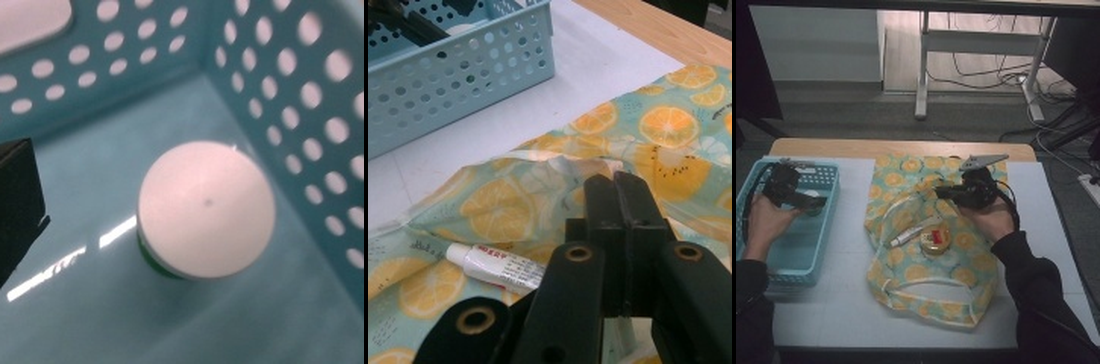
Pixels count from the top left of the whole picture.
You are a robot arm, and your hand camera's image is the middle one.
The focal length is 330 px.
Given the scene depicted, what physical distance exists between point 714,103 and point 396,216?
11.47 inches

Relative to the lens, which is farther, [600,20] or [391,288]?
[600,20]

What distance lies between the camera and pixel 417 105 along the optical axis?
1.024 ft

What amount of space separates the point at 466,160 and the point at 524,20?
0.450 feet

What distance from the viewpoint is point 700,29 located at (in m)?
0.411

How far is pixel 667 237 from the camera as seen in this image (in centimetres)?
7.9

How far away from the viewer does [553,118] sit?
324mm

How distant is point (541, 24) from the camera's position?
311 mm

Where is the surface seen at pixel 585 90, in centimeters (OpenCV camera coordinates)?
(3.8, -9.6, 34.3)

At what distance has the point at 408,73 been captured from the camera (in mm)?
288

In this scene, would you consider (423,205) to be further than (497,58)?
No

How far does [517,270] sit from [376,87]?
0.642ft

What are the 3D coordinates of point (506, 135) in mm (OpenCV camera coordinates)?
(-40, -44, 320)

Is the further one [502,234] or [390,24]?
[390,24]

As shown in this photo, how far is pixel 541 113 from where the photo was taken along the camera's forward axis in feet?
1.089

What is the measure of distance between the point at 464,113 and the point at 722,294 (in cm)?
32.1

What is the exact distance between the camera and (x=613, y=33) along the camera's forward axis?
1.321ft
